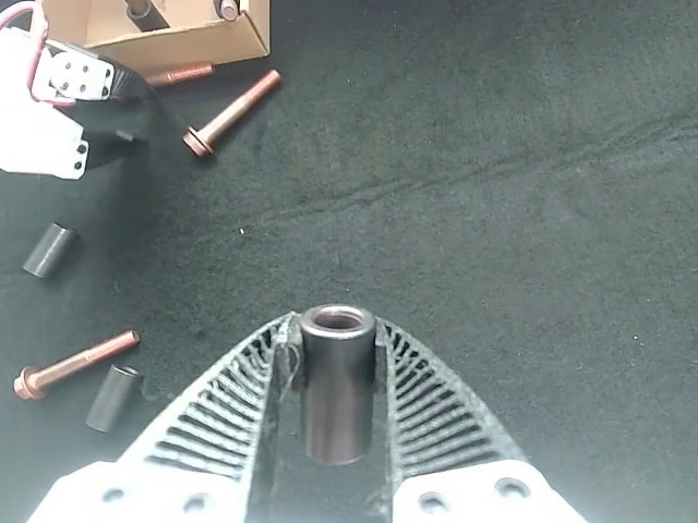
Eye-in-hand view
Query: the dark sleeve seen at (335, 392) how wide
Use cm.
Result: Just about 1.8 centimeters.
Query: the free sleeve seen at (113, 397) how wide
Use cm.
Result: Just about 1.6 centimeters.
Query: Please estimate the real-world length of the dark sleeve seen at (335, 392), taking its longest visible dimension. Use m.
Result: I'd put the dark sleeve seen at (335, 392) at 0.042 meters.
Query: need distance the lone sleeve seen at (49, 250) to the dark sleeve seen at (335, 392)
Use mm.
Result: 268 millimeters
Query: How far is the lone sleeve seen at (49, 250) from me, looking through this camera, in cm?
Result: Maybe 31.0 centimeters.
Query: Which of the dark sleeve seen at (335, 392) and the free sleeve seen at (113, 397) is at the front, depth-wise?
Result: It looks like the dark sleeve is nearer.
